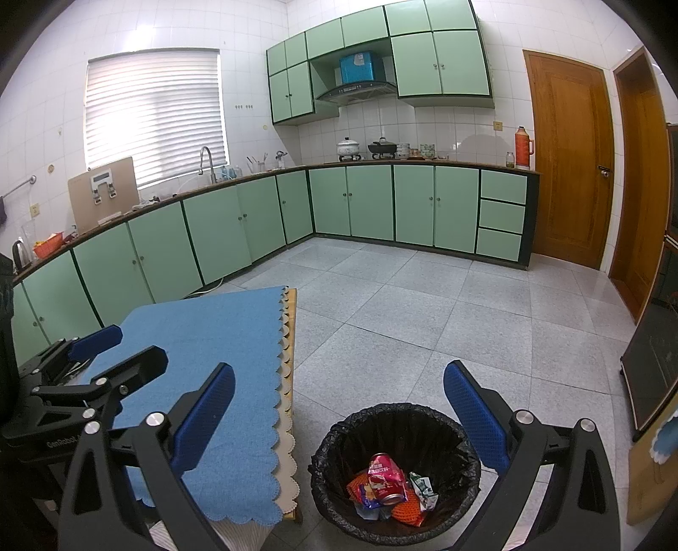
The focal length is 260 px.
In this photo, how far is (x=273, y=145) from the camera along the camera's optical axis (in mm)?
2630

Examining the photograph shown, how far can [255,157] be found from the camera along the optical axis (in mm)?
2476

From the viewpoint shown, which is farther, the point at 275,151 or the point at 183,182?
the point at 275,151

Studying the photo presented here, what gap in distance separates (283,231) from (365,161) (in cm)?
100.6

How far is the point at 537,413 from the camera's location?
69.5 centimetres

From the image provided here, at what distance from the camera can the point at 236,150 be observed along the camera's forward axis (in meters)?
2.268

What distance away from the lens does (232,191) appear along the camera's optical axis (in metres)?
1.814

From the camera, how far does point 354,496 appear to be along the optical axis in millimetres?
473

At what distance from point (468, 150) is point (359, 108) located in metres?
1.261

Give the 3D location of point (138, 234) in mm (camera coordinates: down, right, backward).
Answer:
(-351, -1311, -1292)

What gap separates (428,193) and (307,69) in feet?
6.033

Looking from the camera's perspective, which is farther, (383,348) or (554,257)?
(554,257)

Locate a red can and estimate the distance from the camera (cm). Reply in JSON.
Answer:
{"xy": [384, 477], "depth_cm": 51.0}

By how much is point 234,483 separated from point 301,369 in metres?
0.873

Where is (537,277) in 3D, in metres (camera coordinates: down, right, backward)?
(-0.086, 1.527, -1.585)

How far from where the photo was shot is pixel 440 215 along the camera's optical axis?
1.933m

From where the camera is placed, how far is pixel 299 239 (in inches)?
105.38

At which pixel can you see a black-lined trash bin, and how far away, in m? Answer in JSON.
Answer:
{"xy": [449, 428], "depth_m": 0.478}

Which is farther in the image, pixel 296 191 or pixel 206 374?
pixel 296 191
